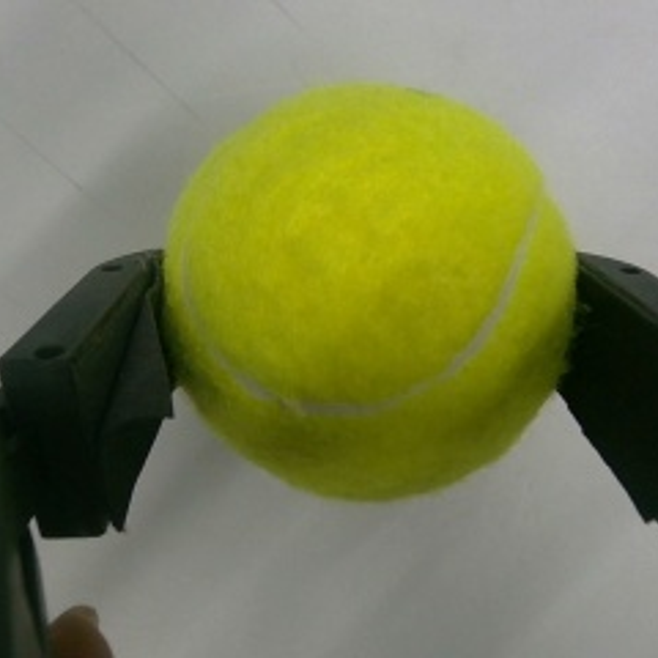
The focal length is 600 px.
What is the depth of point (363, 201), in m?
0.07
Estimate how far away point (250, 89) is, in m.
0.14
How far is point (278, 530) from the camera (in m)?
0.16
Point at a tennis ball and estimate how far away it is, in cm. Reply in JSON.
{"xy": [371, 259], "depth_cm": 6.5}
